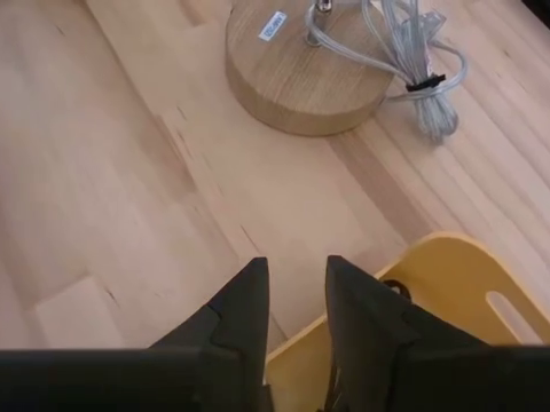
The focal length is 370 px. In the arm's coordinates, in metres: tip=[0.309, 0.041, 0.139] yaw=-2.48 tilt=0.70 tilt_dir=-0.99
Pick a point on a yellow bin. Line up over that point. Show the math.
Yellow bin: pixel (452, 309)
Going straight down, the gripper lands at: (266, 310)
Gap right in the picture ≈ 0.121 m
Gap up in the picture ≈ -0.001 m
Picture right, in the arm's axes = (cos(yaw), sin(yaw)) = (cos(-2.48), sin(-2.48)) = (-0.789, -0.614)
Picture up, in the arm's axes = (-sin(yaw), cos(yaw)) = (0.614, -0.789)
Move = gap right × picture right + gap up × picture up = 0.121 × (-0.789, -0.614) + (-0.001) × (0.614, -0.789) = (-0.096, -0.074) m
Goal = tip + move = (0.309, 0.041) + (-0.096, -0.074) = (0.213, -0.033) m
Distance to move = √((-0.096)² + (-0.074)²) = 0.121 m
Lined up before moving (within 0.02 m)? 0.121 ≥ 0.02, so no
